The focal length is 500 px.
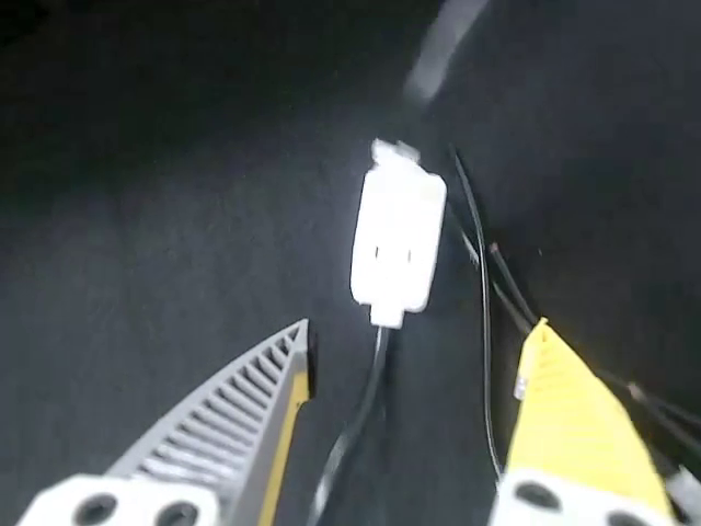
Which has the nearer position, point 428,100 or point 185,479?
point 185,479

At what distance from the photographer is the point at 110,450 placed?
0.196 m

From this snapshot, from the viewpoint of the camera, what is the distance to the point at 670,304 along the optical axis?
0.169 m

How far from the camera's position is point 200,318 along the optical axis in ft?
0.645

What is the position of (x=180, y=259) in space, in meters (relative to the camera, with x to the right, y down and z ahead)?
(-0.064, 0.001, 0.201)

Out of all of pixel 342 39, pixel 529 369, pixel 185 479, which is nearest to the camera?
pixel 185 479

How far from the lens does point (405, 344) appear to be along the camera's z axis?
18.2cm

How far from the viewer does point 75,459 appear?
0.199m

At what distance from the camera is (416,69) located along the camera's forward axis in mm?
194

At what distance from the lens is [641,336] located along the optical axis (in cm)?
16.9

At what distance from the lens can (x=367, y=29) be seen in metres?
0.199

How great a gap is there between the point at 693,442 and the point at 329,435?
0.122 metres

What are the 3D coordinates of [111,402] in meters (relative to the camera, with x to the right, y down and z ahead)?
(-0.090, 0.058, 0.199)

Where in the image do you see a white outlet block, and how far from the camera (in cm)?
(397, 236), 16.4 cm

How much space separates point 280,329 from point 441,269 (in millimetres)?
65

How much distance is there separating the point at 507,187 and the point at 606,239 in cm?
3.8

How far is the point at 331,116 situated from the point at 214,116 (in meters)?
0.049

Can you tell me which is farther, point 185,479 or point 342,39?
point 342,39
